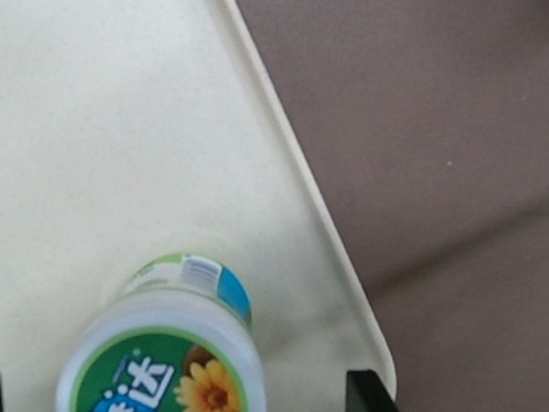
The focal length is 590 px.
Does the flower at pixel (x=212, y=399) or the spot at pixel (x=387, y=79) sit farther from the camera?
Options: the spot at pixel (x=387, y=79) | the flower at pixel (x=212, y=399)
the spot at pixel (x=387, y=79)
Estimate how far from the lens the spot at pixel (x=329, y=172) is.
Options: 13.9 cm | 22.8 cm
22.8 cm
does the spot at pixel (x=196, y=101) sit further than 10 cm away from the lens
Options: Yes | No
Yes
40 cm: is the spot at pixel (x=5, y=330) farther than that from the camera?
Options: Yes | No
No
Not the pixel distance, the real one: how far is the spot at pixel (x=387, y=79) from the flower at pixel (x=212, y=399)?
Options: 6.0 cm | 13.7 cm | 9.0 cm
13.7 cm
